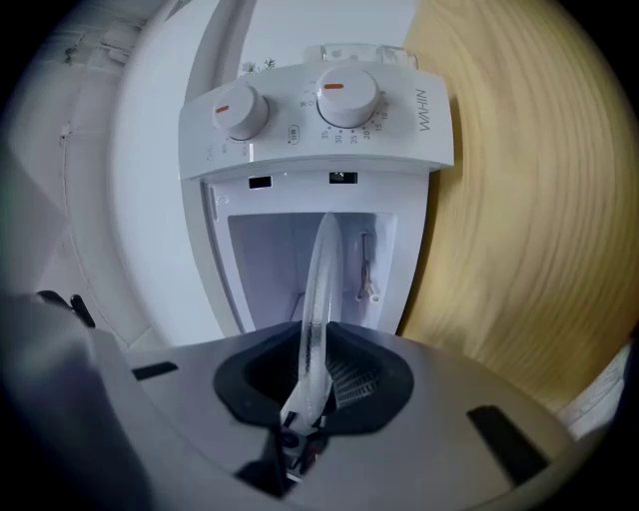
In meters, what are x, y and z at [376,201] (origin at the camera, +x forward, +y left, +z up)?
(0.124, -0.051, 0.044)

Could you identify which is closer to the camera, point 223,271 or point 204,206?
point 204,206

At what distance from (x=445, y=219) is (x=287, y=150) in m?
0.147

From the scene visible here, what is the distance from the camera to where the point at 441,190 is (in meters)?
0.115

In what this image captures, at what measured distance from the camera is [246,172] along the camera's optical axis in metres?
0.118

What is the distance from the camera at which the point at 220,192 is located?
0.138 m

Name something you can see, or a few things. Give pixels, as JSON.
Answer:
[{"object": "control panel", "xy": [320, 109]}, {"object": "plate", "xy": [322, 290]}]

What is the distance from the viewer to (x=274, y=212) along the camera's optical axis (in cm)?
14.0

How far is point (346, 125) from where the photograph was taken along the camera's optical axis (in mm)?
78

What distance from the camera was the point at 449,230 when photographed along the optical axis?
4.32 inches

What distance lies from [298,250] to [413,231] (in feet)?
1.080

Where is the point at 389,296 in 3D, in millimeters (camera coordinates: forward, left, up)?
(159, -81, -52)

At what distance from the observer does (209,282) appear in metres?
0.181

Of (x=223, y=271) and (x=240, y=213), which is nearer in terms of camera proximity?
(x=240, y=213)

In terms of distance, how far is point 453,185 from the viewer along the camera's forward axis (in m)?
0.099

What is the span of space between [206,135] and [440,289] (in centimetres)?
25.0

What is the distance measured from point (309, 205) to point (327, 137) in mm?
60
